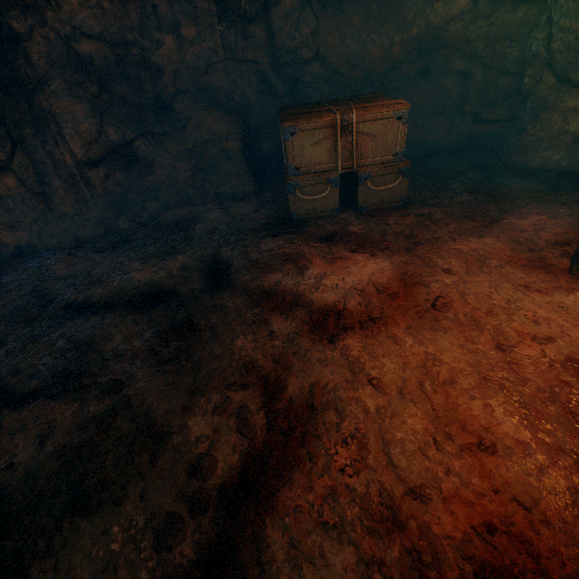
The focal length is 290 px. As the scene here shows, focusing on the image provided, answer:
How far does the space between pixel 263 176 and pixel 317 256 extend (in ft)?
14.7

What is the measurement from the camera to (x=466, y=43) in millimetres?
6578

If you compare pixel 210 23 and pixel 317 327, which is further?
pixel 210 23

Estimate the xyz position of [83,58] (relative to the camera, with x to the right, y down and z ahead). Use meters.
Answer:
(-4.25, -4.78, 5.98)

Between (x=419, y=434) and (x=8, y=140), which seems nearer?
(x=419, y=434)

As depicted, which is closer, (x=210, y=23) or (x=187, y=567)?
(x=187, y=567)

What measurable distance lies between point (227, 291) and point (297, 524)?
2.94 metres

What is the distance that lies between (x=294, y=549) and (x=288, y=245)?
3729mm

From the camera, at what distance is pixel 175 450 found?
93.8 inches

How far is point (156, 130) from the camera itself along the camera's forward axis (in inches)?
277

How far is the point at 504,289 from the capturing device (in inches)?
135

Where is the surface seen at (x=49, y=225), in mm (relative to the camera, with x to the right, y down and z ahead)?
(-4900, -1301, 5906)

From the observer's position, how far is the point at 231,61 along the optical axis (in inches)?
288

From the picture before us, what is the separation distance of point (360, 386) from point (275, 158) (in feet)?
23.3

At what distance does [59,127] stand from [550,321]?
848cm

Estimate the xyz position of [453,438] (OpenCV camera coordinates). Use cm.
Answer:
(129, 117, 227)

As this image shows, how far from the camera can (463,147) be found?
7.65m

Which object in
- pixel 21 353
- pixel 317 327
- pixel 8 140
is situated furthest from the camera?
pixel 8 140

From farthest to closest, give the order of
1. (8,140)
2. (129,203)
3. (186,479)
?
1. (129,203)
2. (8,140)
3. (186,479)

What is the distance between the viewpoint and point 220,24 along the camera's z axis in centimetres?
665

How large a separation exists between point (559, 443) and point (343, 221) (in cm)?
413

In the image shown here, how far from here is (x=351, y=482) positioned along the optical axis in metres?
2.06

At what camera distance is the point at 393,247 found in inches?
179
